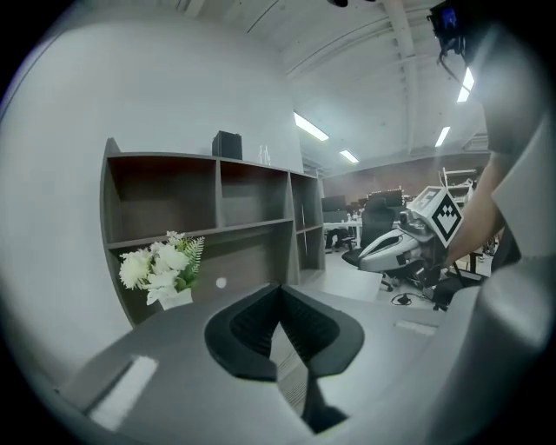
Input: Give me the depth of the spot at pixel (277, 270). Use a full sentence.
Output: The spot at pixel (277, 270) appears at a camera distance of 68.0 centimetres.
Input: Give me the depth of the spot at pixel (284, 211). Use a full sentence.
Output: The spot at pixel (284, 211) appears at a camera distance of 60.8 centimetres.
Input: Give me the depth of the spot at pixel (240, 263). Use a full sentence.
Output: The spot at pixel (240, 263) appears at a camera distance of 54.7 centimetres.
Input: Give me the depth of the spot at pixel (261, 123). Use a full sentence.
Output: The spot at pixel (261, 123) appears at a camera distance of 66.4 centimetres.
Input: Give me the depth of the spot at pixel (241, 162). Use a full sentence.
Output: The spot at pixel (241, 162) appears at a camera distance of 41.6 centimetres.
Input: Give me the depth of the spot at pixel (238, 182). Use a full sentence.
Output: The spot at pixel (238, 182) appears at a camera distance of 54.0 centimetres.
